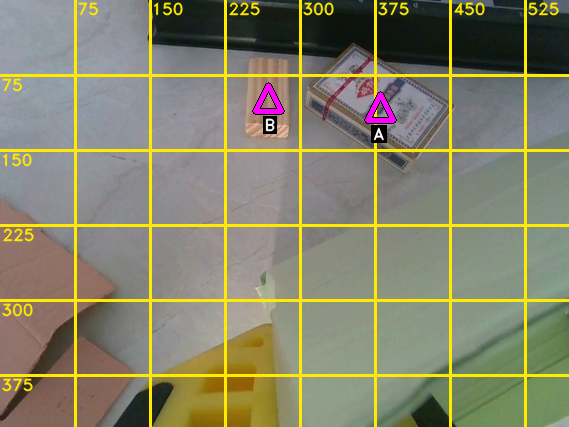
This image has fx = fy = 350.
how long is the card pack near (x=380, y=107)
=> 0.087 metres.
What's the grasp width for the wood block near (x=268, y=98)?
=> Close to 0.029 metres.
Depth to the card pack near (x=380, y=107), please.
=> Maybe 0.238 metres.
